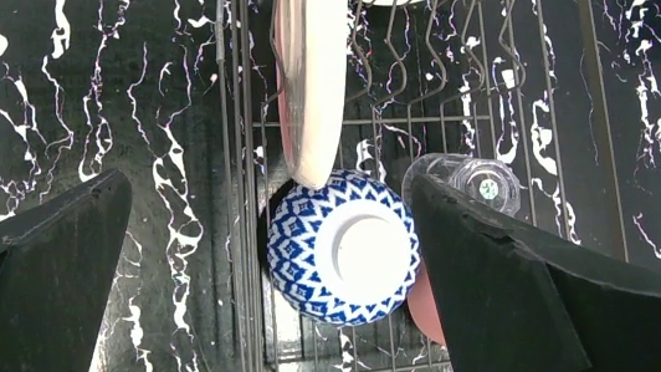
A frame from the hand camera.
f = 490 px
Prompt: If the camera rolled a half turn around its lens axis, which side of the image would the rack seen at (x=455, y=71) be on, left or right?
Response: left

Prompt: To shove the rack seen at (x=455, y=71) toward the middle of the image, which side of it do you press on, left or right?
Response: right

